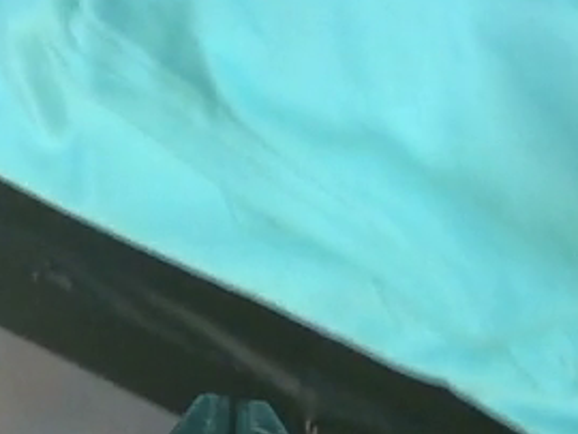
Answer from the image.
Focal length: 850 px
Q: Looking at this photo, what's the depth of point [105, 358] in inches?
A: Around 16.9 inches.
Q: whats closer to the camera point [176, 180] or point [238, 167]
A: Point [238, 167].
Q: Tell me the distance from the viewpoint to point [270, 349]. Measure in inches.
A: Around 13.9 inches.
Q: Tell me if point [409, 261] is farther away than point [43, 321]. (Y/N)
A: N.
